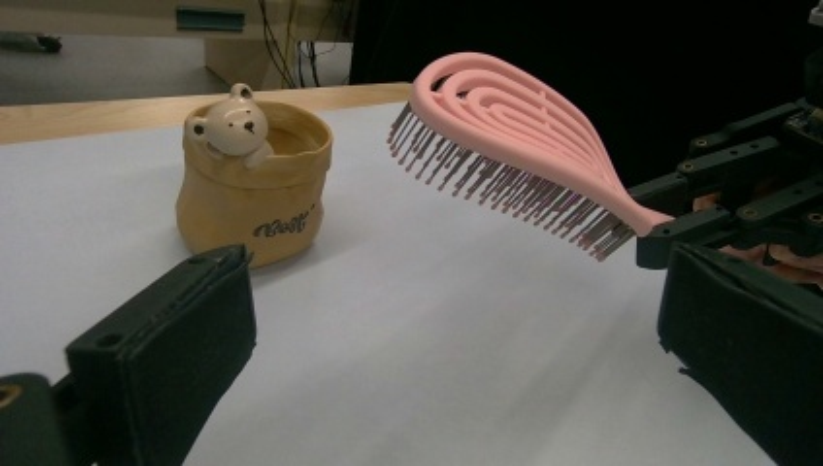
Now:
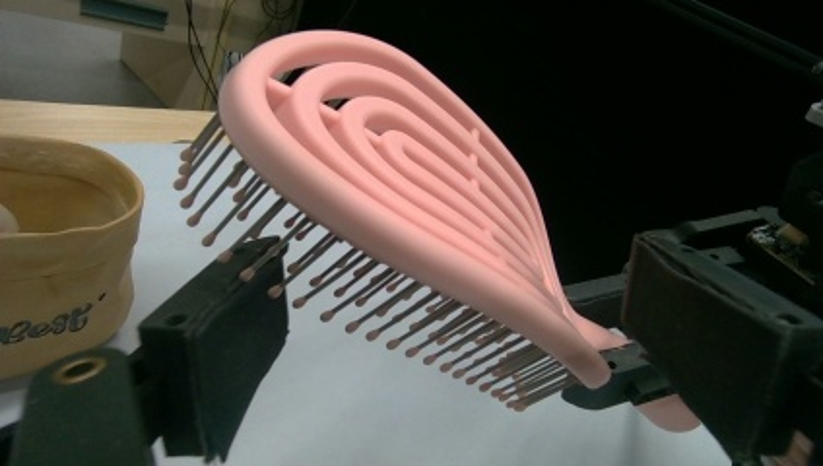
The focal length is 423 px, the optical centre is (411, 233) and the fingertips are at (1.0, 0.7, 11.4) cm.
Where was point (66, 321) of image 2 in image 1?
[296, 223]
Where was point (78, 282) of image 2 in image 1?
[303, 193]
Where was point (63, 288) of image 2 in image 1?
[295, 197]
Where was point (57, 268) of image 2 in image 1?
[294, 181]
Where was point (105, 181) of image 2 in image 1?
[298, 128]
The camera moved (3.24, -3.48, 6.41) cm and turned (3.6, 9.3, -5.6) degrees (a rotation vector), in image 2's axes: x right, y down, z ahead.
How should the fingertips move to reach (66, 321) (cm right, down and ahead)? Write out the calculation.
In image 1: (296, 223)
Lens distortion: small
Corrected for the turn = (296, 223) rotated by (-3.6, -9.3, 5.6) degrees = (219, 234)
Disparity in x = 219 - 66 = 153 px
Pixels from centre = 219 - 411 = -192 px
Depth = (focal length × move right - pixels from centre × move ahead) / disparity = (423 × 3.24 - (-192) × 6.41) / 153 = (1370.52 - (-1230.72)) / 153 = 2601.24 / 153 = 17.0 cm
Right of the camera = (x - centre x) × depth / focal length = (66 - 411) × 17.0 / 423 = -13.9 cm
Down from the camera = (y - centre y) × depth / focal length = (321 - 233) × 17.0 / 423 = 3.5 cm
From the fingertips = (right, down, depth) - fingertips = (-13.9, 3.5, 17.0) - (1.0, 0.7, 11.4) = (-14.9, 2.8, 5.6) cm
If I closed now, would that point be between the fingertips? no
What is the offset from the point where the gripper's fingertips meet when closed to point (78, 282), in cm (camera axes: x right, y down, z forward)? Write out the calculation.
In image 1: (303, 193)
Lens distortion: small
Corrected for the turn = (303, 193) rotated by (-3.6, -9.3, 5.6) degrees = (230, 204)
Disparity in x = 230 - 78 = 152 px
Pixels from centre = 230 - 411 = -181 px
Depth = (focal length × move right - pixels from centre × move ahead) / disparity = (423 × 3.24 - (-181) × 6.41) / 152 = (1370.52 - (-1160.21)) / 152 = 2530.73 / 152 = 16.6 cm
Right of the camera ≈ -13.2 cm
Down from the camera ≈ 2.0 cm
From the fingertips = (right, down, depth) - fingertips = (-13.2, 2.0, 16.6) - (1.0, 0.7, 11.4) = (-14.2, 1.3, 5.2) cm
If I closed now, would that point be between the fingertips? no
